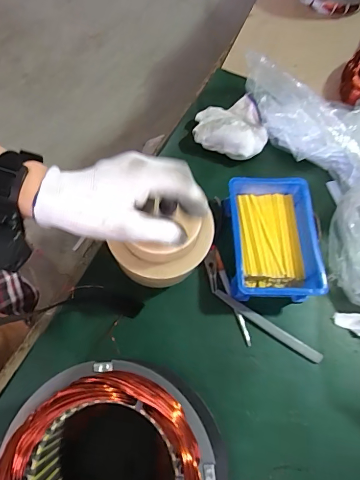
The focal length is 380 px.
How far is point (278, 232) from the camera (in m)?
0.438
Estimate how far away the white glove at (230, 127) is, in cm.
54.9
